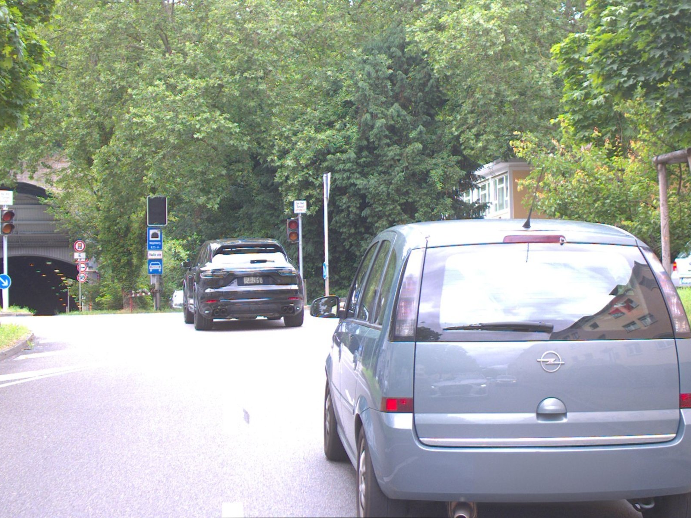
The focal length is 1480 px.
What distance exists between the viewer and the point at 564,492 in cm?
617

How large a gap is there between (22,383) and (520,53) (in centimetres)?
3767

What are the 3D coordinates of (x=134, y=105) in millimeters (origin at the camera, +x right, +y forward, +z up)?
(-7916, 55280, 5712)

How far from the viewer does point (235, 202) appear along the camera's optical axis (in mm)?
54376

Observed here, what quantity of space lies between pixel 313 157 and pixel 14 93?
25258 mm

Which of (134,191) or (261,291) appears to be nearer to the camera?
(261,291)

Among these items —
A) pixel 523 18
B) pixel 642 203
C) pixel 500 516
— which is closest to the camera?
pixel 500 516

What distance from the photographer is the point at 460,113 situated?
48923 mm

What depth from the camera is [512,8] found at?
143 ft

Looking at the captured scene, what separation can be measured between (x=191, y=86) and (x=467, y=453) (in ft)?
148

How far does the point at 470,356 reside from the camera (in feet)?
20.8

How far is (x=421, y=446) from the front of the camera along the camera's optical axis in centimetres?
627

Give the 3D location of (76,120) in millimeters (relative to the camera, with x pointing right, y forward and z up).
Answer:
(-11523, 63183, 5892)

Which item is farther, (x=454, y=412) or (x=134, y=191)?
(x=134, y=191)

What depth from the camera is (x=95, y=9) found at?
51849mm

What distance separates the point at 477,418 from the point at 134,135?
169 feet

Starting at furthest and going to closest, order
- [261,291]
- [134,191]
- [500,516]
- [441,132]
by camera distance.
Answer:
1. [134,191]
2. [441,132]
3. [261,291]
4. [500,516]

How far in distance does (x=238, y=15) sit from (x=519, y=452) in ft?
143

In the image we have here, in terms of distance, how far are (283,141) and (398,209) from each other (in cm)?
516

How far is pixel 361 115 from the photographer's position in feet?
161

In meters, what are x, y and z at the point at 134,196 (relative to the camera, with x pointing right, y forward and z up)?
(-8.20, 57.60, 2.42)

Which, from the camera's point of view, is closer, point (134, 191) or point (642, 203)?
point (642, 203)

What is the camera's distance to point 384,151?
159ft
